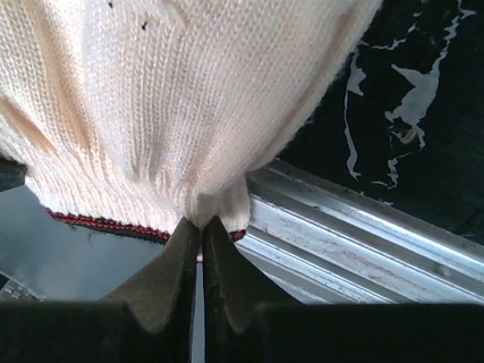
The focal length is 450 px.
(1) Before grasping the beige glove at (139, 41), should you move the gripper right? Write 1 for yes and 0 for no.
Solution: 0
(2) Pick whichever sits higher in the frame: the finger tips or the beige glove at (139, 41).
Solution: the beige glove at (139, 41)
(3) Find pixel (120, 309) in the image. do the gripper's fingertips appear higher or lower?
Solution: higher
